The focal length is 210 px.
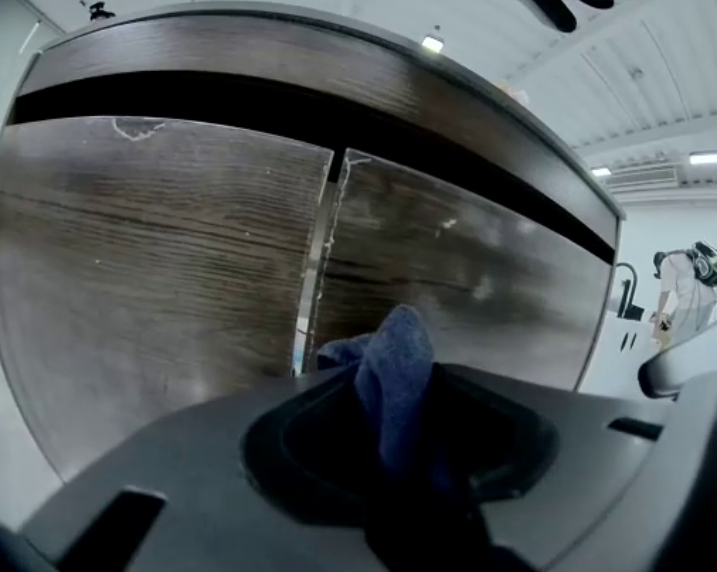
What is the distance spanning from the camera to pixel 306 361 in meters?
0.12

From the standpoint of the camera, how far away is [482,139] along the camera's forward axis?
10.8 cm

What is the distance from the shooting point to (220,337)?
112 millimetres

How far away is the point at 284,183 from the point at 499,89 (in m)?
0.17

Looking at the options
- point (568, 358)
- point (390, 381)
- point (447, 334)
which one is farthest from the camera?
point (568, 358)

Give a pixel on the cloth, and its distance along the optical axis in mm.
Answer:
(397, 367), 81 mm

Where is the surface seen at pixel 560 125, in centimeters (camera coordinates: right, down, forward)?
(270.6, -216.6, 164.9)

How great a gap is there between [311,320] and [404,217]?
7.9 cm

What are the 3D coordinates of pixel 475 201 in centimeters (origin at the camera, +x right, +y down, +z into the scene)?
(7.7, -5.5, 12.1)

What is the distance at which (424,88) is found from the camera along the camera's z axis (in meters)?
0.10

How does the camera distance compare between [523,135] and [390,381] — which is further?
[523,135]

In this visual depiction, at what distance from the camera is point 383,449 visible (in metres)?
0.09

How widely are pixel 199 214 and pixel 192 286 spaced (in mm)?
38

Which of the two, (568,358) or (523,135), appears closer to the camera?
(523,135)

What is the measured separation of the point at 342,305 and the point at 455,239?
81mm

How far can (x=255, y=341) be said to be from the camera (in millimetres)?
116

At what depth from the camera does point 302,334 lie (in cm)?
12.1

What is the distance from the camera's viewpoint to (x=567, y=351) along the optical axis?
7.15 inches
